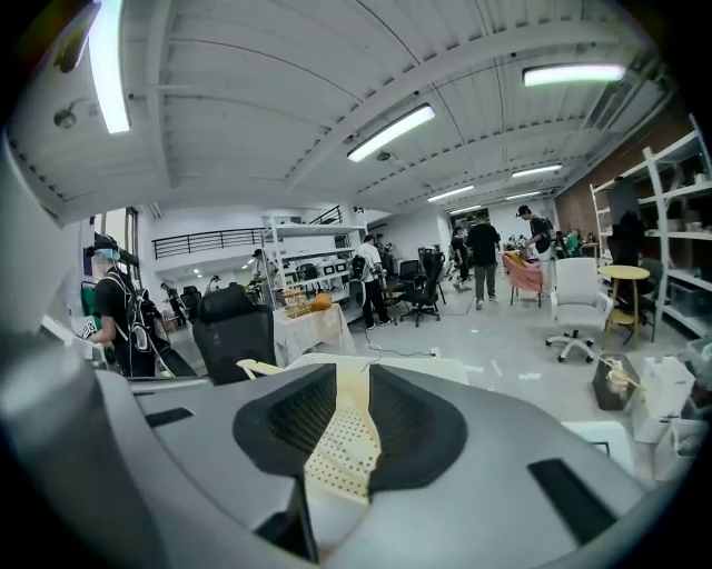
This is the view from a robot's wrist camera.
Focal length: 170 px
Question: How far would I have to move to get from point (493, 255) to point (342, 155) in a straight line?
A. 9.9 feet B. 4.7 feet
Answer: A.

Question: What distance separates point (334, 186) from point (485, 365)?
A. 3.4 feet B. 13.1 feet C. 25.5 feet D. 6.7 feet
Answer: B.

Question: Order point (297, 350) and point (493, 255) by distance to the camera: which is closest?
A. point (297, 350) B. point (493, 255)
Answer: A.

Question: What's the depth of point (485, 365) in this frame?
A. 10.7 feet B. 4.2 feet C. 6.7 feet
Answer: B.

Question: Guess how far point (334, 186) is from the lens.
A. 11.2 feet B. 7.8 feet
Answer: A.

Question: Is it the case that point (394, 208) is closer to the camera than point (475, 299)?
A. Yes B. No
Answer: B.

Question: what is distance of point (342, 155) to the camera
A. 7.6 feet B. 13.5 feet
Answer: A.

